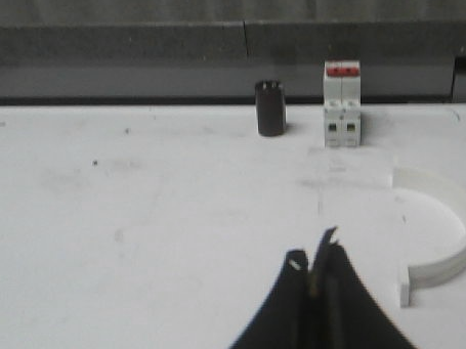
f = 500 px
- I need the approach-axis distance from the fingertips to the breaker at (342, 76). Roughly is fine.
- Approximately 37 cm.
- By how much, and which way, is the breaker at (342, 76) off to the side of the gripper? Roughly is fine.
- For the breaker at (342, 76): 3 cm to the right.
